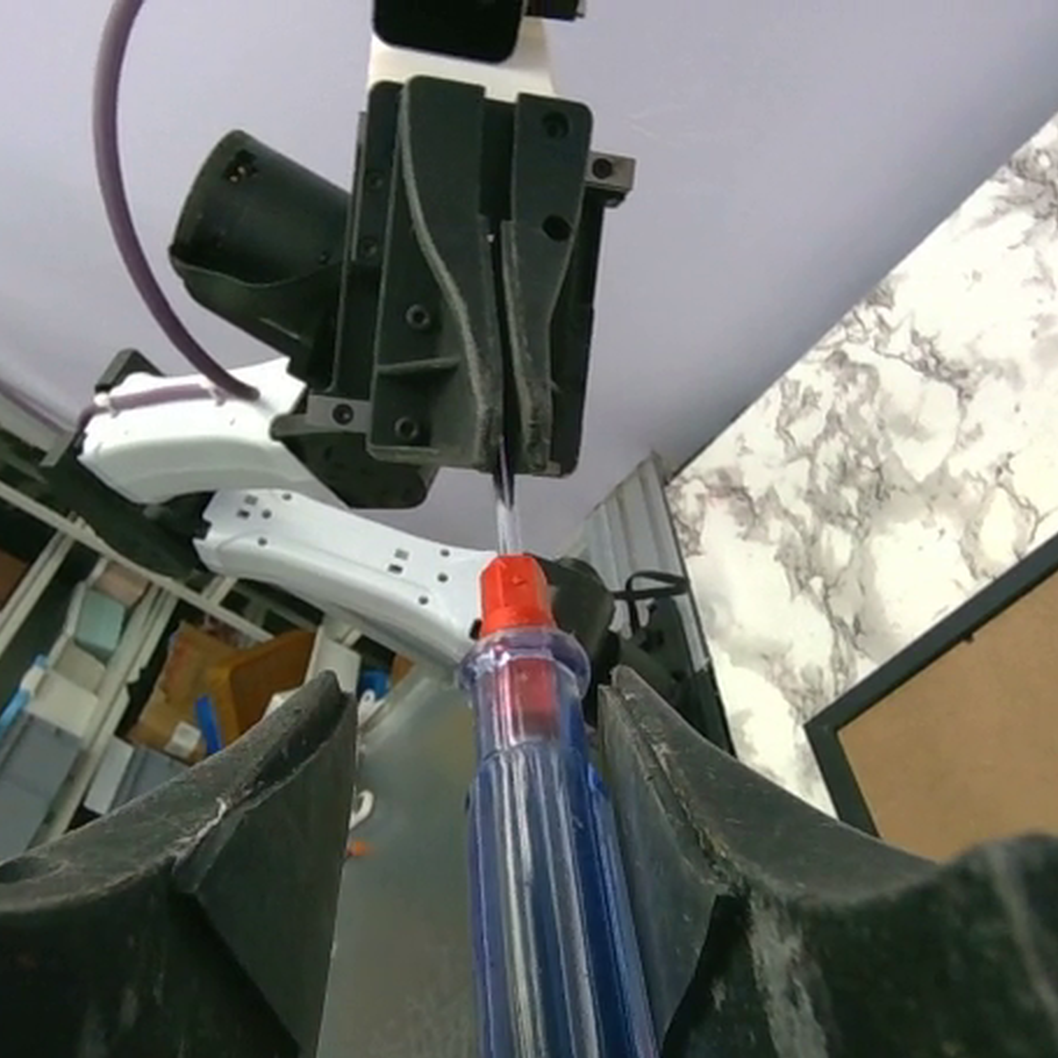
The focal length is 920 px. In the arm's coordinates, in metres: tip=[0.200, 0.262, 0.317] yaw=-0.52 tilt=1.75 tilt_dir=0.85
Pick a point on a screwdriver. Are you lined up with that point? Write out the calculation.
Screwdriver: at (568, 1047)
Spot straight below the gripper: right of the image
Offset right in the image ≈ 0.013 m (measured parallel to the ground, though from here the point appears left of the landing spot)
Offset up in the image ≈ -0.063 m
Image right, in the arm's axes = (cos(yaw), sin(yaw)) = (cos(-0.52), sin(-0.52)) = (0.868, -0.497)
Image up, in the arm's axes = (-sin(yaw), cos(yaw)) = (0.497, 0.868)
Move = offset right × image right + offset up × image up = 0.013 × (0.868, -0.497) + (-0.063) × (0.497, 0.868) = (-0.020, -0.061) m
Goal = tip + move = (0.200, 0.262) + (-0.020, -0.061) = (0.180, 0.201) m
Distance to move = √((-0.020)² + (-0.061)²) = 0.064 m
Lined up (within 0.02 m)? 0.064 ≥ 0.02, so no
